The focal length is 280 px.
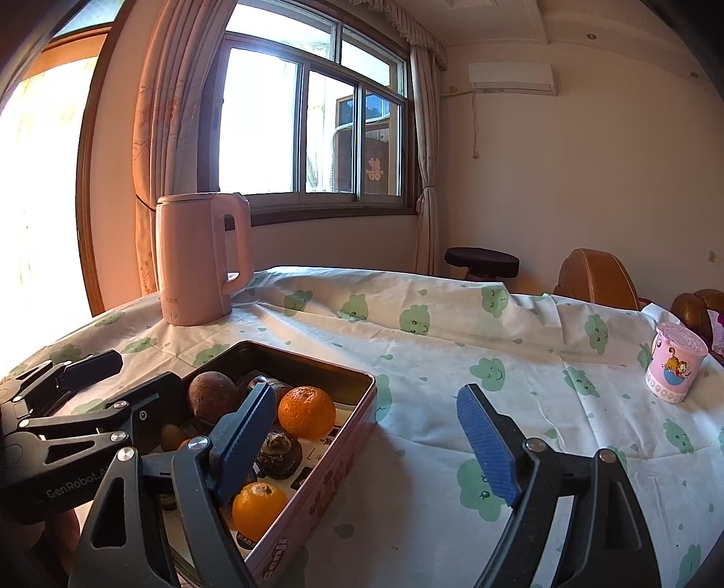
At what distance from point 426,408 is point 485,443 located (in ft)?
0.544

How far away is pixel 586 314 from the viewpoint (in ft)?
1.069

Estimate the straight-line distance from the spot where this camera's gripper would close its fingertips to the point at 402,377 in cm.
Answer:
15.7

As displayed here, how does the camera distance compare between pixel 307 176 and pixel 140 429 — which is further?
pixel 307 176

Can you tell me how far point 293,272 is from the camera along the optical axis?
48.3 centimetres

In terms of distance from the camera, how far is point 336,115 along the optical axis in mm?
1514

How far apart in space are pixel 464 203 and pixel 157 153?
2.362 metres

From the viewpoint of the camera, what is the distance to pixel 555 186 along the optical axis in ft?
5.703

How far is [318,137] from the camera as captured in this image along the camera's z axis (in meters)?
1.459

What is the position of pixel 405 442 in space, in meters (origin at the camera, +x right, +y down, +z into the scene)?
(0.033, 0.105, 0.206)

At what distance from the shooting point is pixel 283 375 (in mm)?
268

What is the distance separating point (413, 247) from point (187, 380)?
7.602ft

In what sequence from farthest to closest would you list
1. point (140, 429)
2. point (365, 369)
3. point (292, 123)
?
1. point (292, 123)
2. point (365, 369)
3. point (140, 429)

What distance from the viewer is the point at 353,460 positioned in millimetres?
183

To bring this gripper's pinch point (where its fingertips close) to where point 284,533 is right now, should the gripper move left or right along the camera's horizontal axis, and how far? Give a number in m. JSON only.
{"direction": "left", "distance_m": 0.042}

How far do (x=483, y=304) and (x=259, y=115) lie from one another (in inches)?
56.74

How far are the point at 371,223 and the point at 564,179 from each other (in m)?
1.687

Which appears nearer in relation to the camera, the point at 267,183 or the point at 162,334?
the point at 162,334

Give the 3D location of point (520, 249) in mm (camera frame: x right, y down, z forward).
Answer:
(1353, -539, 2108)

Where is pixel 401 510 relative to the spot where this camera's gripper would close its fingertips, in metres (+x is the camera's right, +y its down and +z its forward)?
(0.022, 0.094, 0.018)

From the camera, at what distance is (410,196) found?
7.268ft

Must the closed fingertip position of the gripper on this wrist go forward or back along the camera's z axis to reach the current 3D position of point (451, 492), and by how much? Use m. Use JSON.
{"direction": "forward", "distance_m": 0.028}

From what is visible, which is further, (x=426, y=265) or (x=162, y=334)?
(x=426, y=265)

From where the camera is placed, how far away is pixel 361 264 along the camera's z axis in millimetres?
1864

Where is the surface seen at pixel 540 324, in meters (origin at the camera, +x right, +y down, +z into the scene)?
(0.245, 0.017, 0.332)

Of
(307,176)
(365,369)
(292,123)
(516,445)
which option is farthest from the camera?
(307,176)

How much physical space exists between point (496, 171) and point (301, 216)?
177.6 centimetres
